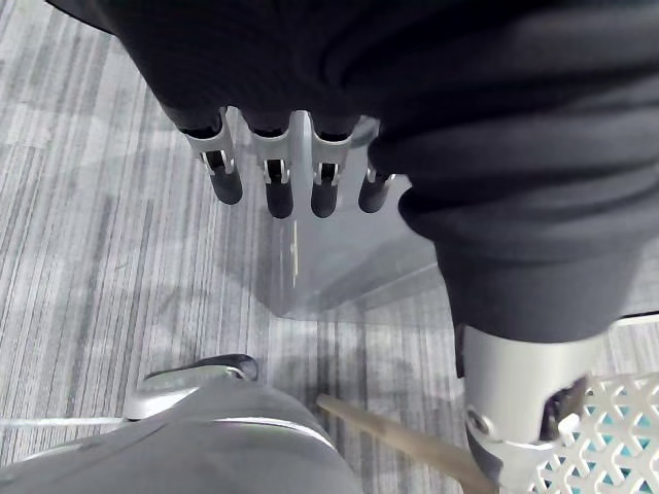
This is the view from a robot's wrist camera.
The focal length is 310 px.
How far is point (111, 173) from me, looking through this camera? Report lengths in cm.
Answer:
Around 56.8 centimetres.
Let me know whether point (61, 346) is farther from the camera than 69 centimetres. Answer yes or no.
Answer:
No.
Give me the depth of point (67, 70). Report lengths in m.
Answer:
Around 0.591 metres.
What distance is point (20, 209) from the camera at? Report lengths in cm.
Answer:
Around 51.3 centimetres.
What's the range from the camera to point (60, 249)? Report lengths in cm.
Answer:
Around 51.5 centimetres.
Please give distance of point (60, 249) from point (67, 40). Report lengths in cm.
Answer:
Around 43.3 centimetres.
